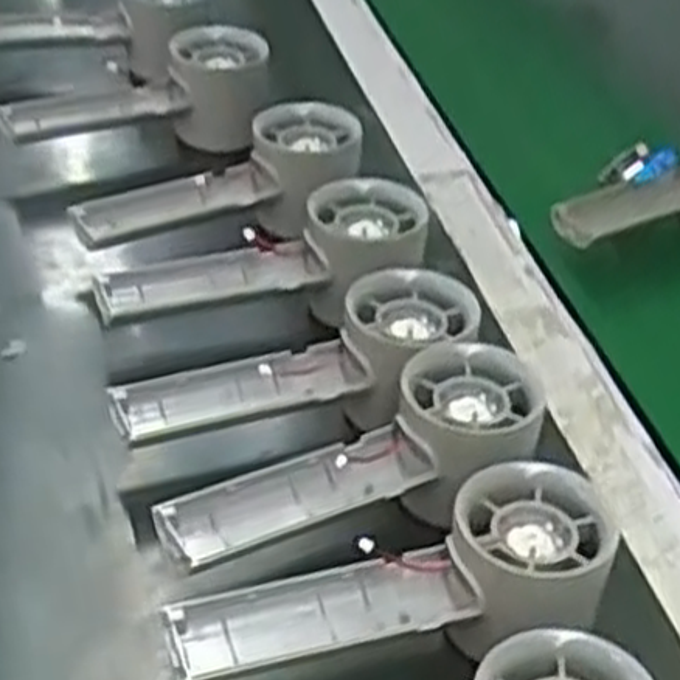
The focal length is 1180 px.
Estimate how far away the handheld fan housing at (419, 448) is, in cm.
46.6
